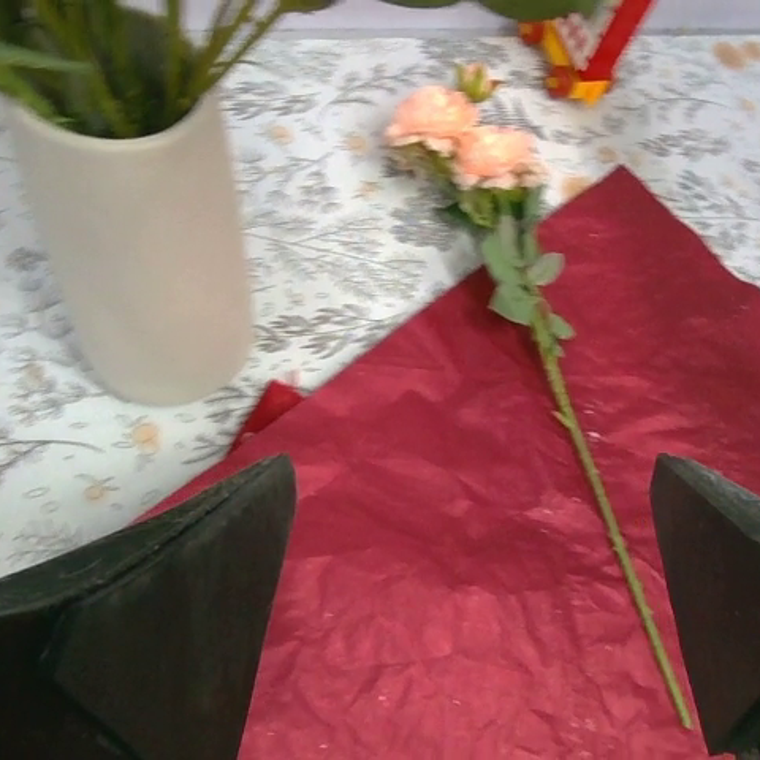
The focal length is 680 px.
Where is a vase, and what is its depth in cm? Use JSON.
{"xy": [132, 198], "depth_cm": 24.9}
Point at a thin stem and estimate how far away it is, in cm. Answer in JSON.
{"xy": [547, 344], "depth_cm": 48.1}
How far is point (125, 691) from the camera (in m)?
0.08
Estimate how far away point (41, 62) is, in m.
0.20
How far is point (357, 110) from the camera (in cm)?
54.1
